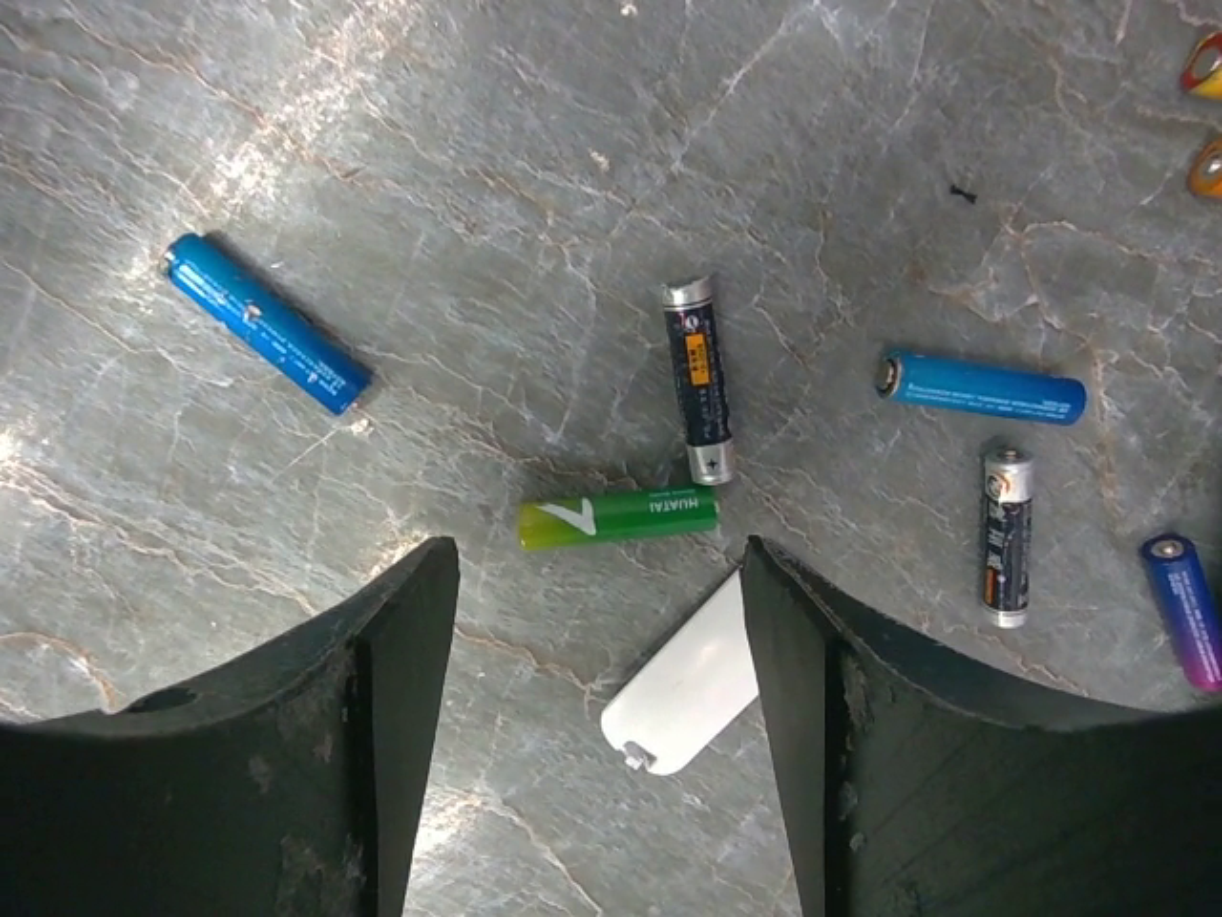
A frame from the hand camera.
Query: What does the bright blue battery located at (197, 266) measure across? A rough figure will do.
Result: 1 centimeter.
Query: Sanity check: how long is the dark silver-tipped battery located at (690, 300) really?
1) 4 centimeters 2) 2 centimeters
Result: 1)
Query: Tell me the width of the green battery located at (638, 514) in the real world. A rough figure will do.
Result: 1 centimeter.
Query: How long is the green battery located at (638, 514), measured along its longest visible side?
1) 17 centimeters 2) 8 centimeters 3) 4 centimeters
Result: 3)
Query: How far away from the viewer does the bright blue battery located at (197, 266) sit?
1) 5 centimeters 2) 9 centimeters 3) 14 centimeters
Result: 3)
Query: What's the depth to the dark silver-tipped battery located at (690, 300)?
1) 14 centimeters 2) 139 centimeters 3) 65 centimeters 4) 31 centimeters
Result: 1)
